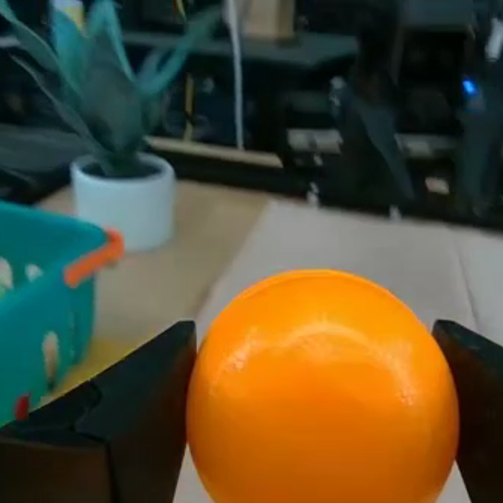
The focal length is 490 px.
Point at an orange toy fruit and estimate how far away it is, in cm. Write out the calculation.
Location: (323, 407)
Endpoints: (189, 399), (455, 399)
Size in the image = 455 - 189 = 266 px
True size ~ 4.6 cm
Depth = focal length * true size / size in the image = 490 * 4.6 / 266 = 8.5 cm
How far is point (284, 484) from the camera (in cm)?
7.8
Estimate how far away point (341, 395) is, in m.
0.077
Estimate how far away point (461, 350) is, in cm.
9.2
